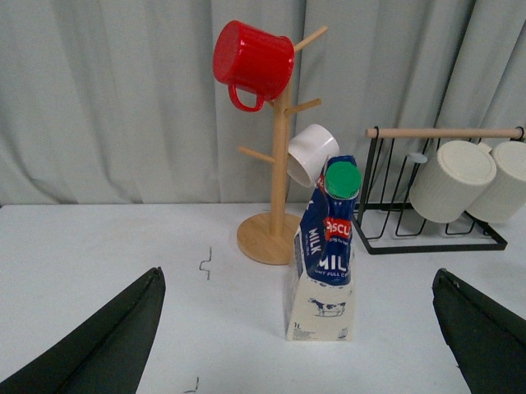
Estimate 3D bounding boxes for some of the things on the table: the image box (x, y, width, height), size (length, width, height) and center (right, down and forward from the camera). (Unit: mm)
- milk carton: [284, 156, 77, 185], [85, 56, 213], [53, 67, 327] mm

